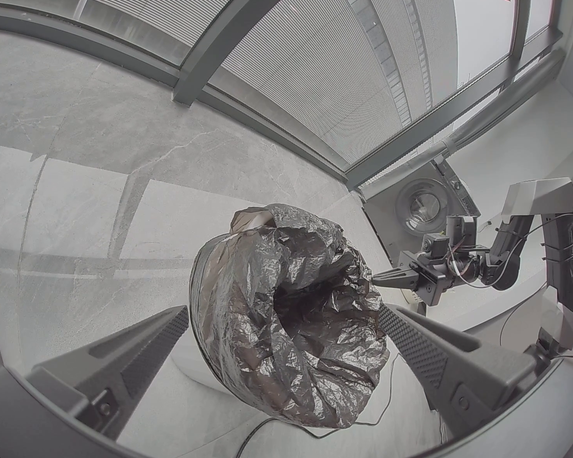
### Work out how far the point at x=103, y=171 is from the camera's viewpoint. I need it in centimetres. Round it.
29

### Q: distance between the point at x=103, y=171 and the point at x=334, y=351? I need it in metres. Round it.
0.47

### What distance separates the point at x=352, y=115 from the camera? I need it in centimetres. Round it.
104

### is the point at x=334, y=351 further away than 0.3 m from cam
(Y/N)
N.

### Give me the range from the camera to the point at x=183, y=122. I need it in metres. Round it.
0.52

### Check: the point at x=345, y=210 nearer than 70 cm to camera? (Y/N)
N.

